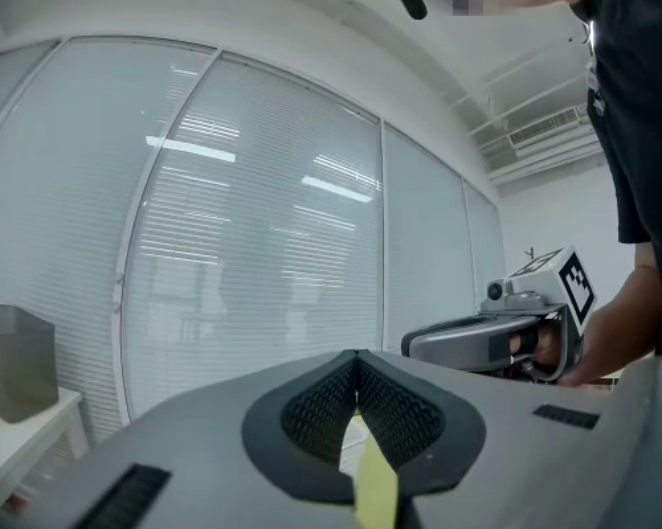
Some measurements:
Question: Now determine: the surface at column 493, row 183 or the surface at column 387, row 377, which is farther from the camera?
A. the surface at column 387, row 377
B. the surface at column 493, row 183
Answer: B

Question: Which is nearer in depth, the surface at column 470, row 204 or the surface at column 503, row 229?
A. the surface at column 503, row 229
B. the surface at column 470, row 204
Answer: B

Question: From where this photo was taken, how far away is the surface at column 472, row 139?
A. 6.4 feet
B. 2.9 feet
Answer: A

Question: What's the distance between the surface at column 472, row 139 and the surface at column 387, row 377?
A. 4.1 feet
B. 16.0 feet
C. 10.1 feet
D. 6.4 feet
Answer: C

